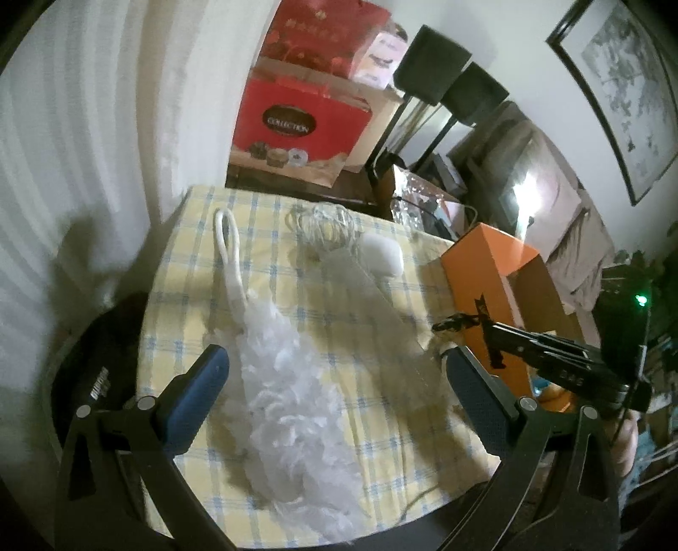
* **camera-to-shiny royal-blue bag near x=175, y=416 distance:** Shiny royal-blue bag not visible
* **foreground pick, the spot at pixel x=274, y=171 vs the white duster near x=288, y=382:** The white duster near x=288, y=382
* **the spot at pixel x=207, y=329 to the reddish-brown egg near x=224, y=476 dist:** Not visible
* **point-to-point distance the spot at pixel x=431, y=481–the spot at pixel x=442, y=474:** 18 millimeters
